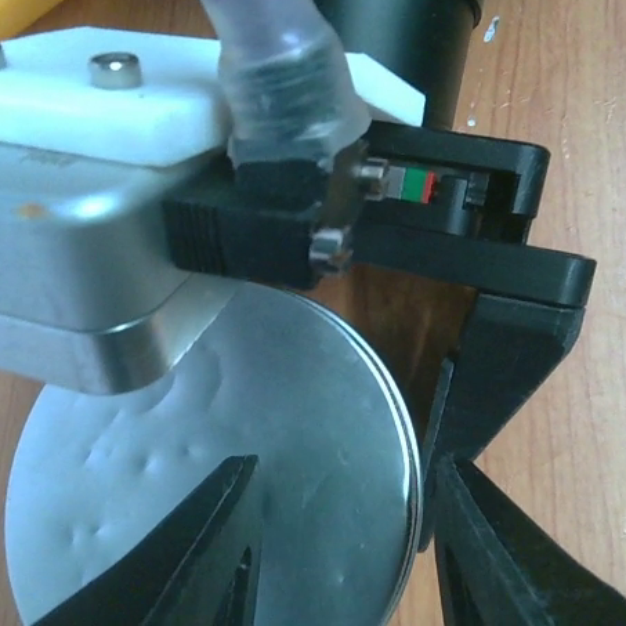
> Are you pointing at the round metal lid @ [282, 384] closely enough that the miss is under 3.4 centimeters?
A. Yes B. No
A.
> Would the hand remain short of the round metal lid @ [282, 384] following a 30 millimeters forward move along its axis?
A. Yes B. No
B.
